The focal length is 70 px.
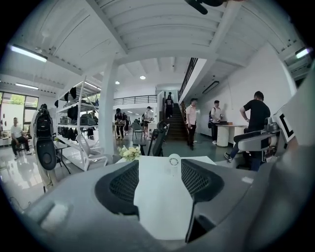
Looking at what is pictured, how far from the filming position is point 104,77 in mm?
1343

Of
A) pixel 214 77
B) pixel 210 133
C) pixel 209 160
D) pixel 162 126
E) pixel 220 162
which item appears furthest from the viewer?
pixel 210 133

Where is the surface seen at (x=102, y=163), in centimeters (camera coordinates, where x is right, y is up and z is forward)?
(-89.7, -60.3, 93.5)

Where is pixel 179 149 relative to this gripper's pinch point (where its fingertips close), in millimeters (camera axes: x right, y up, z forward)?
(635, -716, 2135)

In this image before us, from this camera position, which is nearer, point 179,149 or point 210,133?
point 179,149

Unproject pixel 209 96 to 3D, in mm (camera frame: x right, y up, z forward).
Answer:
(2760, 1566, 3446)

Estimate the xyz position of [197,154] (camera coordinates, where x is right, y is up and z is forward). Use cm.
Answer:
(104.4, -78.4, 178.8)

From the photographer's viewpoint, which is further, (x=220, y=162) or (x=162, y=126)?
(x=220, y=162)

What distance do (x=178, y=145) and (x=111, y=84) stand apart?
9.075ft

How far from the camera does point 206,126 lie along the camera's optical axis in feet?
13.177

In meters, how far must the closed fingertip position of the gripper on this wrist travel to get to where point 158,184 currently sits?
0.353

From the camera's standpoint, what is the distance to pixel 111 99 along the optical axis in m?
1.485

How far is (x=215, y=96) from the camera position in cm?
298.1

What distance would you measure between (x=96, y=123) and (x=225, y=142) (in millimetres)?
3771

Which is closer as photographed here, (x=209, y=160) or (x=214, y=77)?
(x=209, y=160)

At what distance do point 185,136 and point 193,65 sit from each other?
10.486ft

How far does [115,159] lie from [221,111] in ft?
13.275

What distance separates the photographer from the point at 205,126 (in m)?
4.191

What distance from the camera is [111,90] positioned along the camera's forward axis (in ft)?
4.833

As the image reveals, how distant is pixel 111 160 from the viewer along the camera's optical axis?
1.121 meters

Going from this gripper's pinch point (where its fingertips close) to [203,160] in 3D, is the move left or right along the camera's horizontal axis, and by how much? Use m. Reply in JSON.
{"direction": "right", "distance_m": 0.384}

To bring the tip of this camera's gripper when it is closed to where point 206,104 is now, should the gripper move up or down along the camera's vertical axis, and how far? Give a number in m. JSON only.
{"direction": "up", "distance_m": 1.278}

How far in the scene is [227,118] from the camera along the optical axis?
7.429 ft

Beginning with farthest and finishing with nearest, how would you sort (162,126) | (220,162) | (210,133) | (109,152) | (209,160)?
(210,133) > (109,152) > (220,162) > (162,126) > (209,160)

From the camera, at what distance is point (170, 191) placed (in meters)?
0.289

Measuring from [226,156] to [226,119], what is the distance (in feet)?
5.920

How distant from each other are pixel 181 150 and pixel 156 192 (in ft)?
6.610
